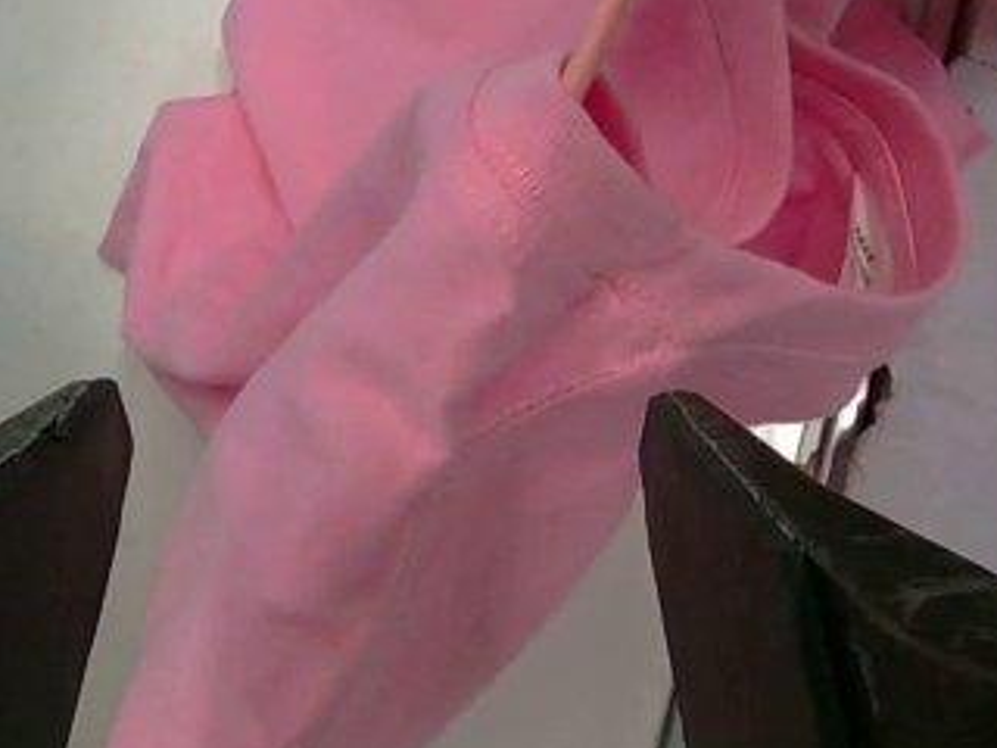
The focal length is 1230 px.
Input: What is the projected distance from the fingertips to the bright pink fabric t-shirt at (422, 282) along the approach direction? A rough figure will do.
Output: 3 cm
